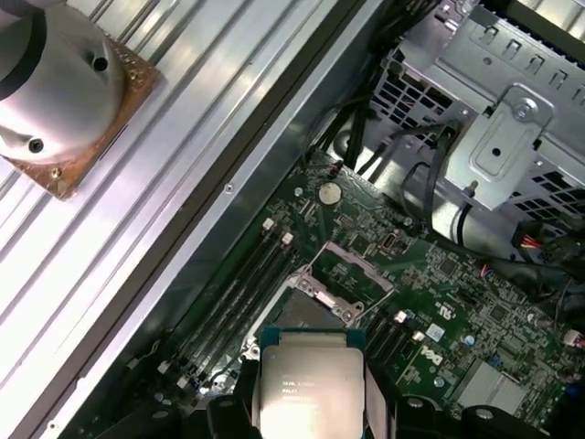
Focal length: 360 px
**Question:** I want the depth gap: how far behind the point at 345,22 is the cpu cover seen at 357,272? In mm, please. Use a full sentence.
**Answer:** The cpu cover seen at 357,272 sits deeper in the scene than the point at 345,22, by 136 millimeters.

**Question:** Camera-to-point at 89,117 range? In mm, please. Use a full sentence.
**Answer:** The depth of the point at 89,117 is 320 millimeters.

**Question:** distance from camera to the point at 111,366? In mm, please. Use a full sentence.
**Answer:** Looking through the camera, the point at 111,366 is about 174 millimeters away.

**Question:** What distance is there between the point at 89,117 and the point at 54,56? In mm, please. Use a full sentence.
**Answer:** From the point at 89,117 to the point at 54,56 it is 58 millimeters.

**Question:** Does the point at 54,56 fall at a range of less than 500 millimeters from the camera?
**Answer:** yes

